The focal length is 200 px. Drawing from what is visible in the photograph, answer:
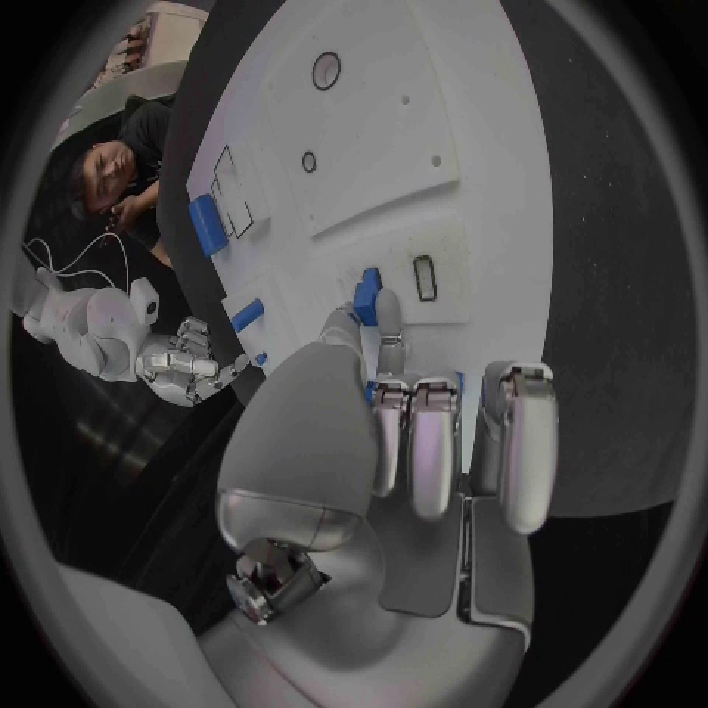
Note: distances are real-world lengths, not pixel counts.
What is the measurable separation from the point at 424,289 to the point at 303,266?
11.1 centimetres

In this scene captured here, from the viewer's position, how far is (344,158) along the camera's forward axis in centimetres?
10.0

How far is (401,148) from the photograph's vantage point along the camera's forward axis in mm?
83

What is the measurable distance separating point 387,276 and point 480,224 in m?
0.064

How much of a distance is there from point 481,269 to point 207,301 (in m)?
0.512

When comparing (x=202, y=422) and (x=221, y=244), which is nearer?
(x=221, y=244)

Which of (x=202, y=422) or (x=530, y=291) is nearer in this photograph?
(x=530, y=291)

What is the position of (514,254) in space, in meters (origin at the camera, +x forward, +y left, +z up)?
(0.084, -0.088, 0.046)

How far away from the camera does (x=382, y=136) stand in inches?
3.29

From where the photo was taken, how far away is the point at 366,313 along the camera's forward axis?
0.129 metres

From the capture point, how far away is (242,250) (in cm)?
21.0

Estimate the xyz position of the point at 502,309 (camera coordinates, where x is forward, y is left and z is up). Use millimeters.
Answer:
(102, -90, 24)

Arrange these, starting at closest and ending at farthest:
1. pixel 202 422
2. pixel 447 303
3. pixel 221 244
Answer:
1. pixel 447 303
2. pixel 221 244
3. pixel 202 422

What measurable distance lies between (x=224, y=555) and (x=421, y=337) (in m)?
0.752

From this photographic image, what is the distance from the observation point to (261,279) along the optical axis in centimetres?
19.7

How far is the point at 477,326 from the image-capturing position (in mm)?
117

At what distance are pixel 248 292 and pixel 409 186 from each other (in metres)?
0.206

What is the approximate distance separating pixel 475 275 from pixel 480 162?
52mm

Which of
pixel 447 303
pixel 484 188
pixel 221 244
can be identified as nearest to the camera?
pixel 484 188

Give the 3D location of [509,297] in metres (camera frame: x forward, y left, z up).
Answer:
(0.096, -0.092, 0.029)

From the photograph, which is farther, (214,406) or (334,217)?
(214,406)

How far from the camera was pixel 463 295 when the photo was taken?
0.107m

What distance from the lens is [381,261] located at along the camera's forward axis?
125 millimetres
